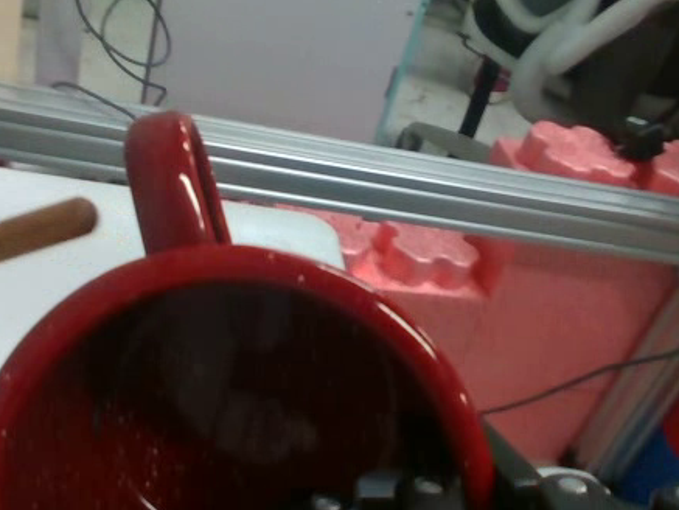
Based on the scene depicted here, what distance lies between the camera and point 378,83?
47.79 inches

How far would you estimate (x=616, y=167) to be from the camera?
3.943 feet

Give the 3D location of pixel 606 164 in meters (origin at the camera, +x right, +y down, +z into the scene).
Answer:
(0.332, -0.113, 1.200)

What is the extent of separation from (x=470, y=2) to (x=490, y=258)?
769 mm

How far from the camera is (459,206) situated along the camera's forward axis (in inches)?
41.98

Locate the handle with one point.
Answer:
(176, 182)

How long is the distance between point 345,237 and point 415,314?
0.477ft

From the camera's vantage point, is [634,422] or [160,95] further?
[634,422]

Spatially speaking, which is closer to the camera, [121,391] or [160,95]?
[121,391]

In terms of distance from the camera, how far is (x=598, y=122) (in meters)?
1.527

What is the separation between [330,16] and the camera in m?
1.154

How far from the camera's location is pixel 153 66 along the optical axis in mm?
1160

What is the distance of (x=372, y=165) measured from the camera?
3.369ft

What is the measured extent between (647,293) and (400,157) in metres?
0.433

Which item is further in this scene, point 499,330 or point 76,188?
point 499,330

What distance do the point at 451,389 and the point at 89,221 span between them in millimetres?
90

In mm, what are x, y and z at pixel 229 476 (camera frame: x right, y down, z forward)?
(-24, 48, 200)

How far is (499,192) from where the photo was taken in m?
1.066
